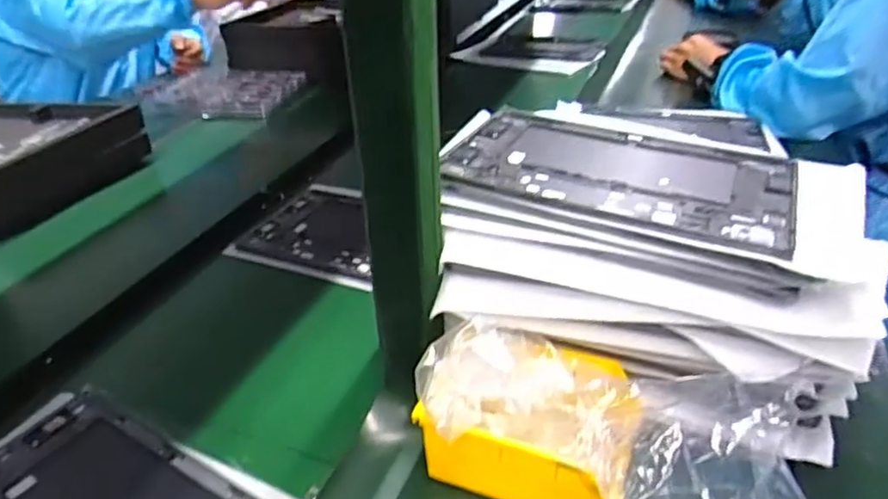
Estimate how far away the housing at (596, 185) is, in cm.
49.9
